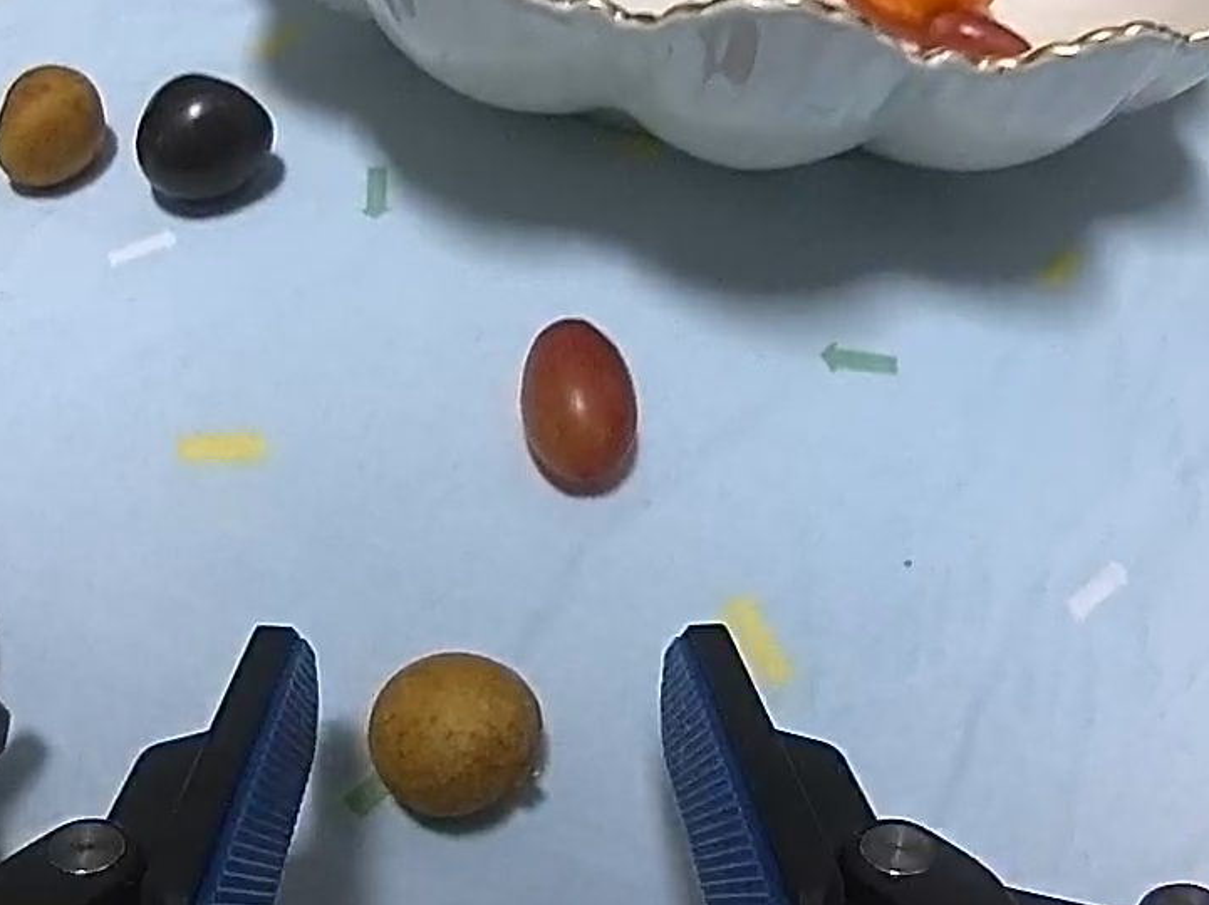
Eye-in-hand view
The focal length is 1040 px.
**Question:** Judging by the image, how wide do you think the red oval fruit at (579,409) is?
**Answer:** It measures about 1.9 centimeters.

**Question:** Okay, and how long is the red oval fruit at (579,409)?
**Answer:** 2.9 centimeters.

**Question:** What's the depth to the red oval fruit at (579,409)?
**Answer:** Roughly 16.4 centimeters from the viewpoint.

